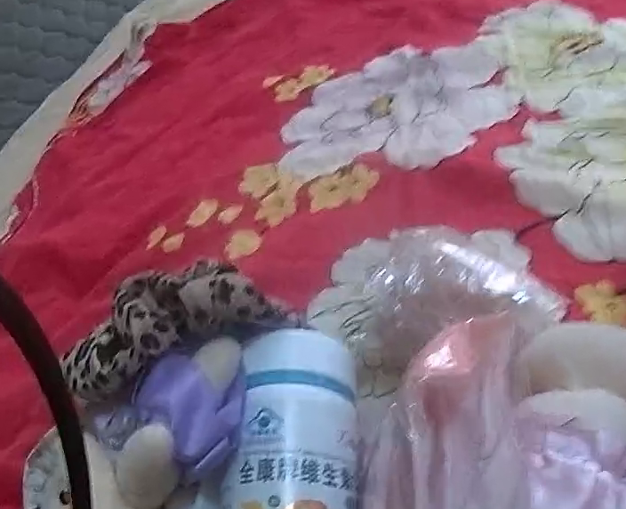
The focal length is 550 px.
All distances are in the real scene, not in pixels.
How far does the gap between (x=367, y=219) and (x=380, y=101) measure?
12.7 centimetres

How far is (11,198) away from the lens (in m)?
0.55

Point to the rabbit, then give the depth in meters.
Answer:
[108,467], 0.164 meters

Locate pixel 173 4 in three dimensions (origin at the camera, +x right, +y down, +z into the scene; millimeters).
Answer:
(-242, -415, 819)

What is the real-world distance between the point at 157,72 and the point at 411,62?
1.030ft

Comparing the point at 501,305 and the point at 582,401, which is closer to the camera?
the point at 582,401

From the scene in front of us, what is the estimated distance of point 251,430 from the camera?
0.563 ft

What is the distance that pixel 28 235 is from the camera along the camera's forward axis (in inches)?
17.90

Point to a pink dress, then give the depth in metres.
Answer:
(588, 440), 0.118 metres

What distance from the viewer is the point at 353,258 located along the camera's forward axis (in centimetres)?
26.3

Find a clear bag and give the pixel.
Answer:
(446, 477)

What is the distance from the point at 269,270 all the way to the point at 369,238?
53 millimetres

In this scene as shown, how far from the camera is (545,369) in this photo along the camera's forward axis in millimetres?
144

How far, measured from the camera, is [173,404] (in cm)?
17.1

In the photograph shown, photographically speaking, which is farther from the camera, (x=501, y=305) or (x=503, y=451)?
(x=501, y=305)

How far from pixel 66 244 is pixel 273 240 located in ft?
0.61

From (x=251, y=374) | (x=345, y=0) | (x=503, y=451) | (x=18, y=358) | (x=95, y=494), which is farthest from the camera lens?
(x=345, y=0)

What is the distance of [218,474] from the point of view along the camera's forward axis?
174mm

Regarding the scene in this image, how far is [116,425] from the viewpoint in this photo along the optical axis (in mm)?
177

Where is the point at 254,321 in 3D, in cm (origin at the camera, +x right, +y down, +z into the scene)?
(-2.1, 2.3, 19.2)
